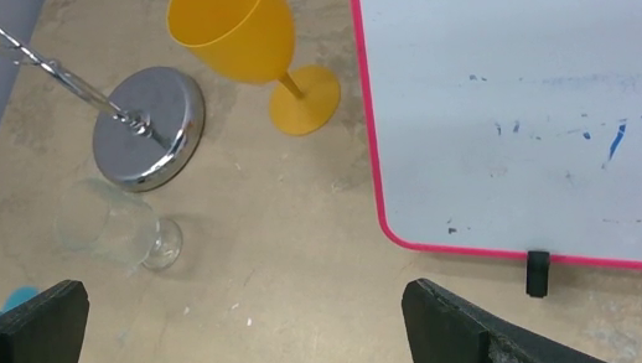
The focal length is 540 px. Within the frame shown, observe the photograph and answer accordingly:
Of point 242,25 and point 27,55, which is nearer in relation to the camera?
point 242,25

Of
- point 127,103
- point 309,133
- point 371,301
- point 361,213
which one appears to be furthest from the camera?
point 127,103

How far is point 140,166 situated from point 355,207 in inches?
9.61

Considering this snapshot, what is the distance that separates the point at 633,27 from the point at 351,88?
0.848 feet

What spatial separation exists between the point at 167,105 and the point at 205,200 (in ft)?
0.387

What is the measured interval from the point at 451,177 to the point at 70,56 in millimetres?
567

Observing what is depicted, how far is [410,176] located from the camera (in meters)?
0.390

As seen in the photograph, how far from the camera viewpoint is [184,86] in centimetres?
58.2

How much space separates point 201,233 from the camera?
53.2cm

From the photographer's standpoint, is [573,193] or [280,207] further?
[280,207]

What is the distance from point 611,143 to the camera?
333 mm

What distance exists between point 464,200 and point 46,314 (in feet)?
1.034

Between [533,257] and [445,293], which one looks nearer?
[445,293]

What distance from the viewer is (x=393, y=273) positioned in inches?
17.68

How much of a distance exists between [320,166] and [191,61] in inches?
8.68

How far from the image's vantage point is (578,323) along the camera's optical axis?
39.1 cm

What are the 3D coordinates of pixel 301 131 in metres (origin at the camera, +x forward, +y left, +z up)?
(0.526, 0.020, 0.047)

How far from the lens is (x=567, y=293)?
0.400 metres

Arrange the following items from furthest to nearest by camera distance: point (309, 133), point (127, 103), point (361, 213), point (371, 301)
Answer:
point (127, 103), point (309, 133), point (361, 213), point (371, 301)

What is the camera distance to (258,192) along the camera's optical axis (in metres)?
0.524

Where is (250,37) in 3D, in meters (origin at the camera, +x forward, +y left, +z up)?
(0.391, 0.051, 0.102)

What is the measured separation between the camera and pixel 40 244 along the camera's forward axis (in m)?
0.613

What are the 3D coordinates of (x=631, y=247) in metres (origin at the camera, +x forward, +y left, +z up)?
(0.357, -0.191, -0.042)
